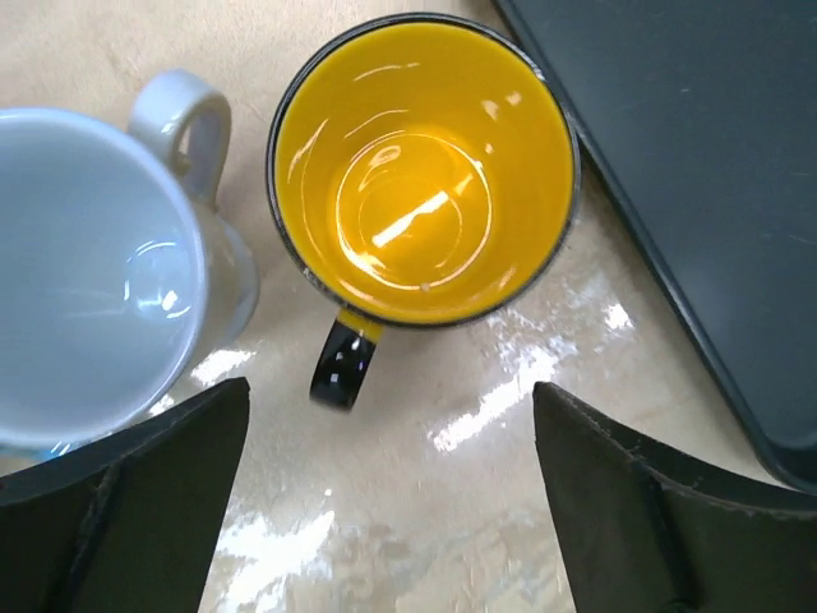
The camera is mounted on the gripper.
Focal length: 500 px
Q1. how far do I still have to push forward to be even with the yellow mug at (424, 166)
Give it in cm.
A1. The forward offset of the yellow mug at (424, 166) from the gripper's fingertips along the gripper's axis is 6.5 cm.

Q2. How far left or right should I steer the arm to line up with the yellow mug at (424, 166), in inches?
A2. The lateral shift required before the jaws line up with the yellow mug at (424, 166) is 0.4 in right.

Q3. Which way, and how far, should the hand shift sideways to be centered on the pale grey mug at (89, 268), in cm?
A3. For the fingers to line up with the pale grey mug at (89, 268), the hand should shift 10.9 cm left.

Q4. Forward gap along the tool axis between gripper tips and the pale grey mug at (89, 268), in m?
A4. In the gripper's forward direction, the gap from the tips to the pale grey mug at (89, 268) measures 0.049 m.

